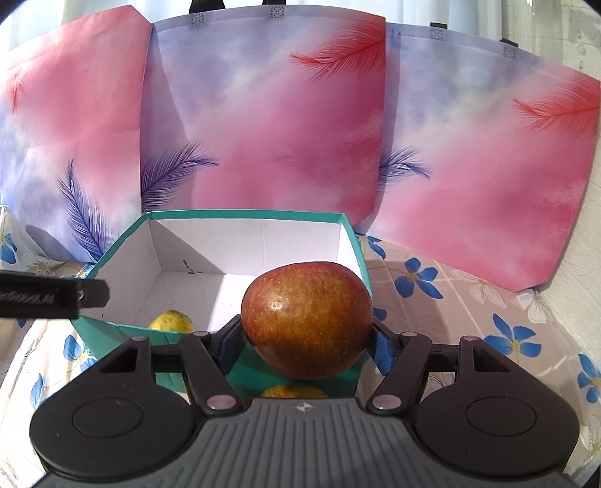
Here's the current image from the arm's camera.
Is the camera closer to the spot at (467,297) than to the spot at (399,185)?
yes

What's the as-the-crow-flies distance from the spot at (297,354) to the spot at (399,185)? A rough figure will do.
about 427 millimetres

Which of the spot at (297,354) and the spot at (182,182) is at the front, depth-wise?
the spot at (297,354)

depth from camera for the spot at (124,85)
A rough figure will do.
about 306 millimetres

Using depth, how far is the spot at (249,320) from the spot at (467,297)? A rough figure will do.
about 397 millimetres

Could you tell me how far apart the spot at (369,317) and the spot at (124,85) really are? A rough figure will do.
about 459 millimetres

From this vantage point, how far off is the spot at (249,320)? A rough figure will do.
about 113 millimetres

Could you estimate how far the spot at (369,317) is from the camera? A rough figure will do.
about 114 millimetres

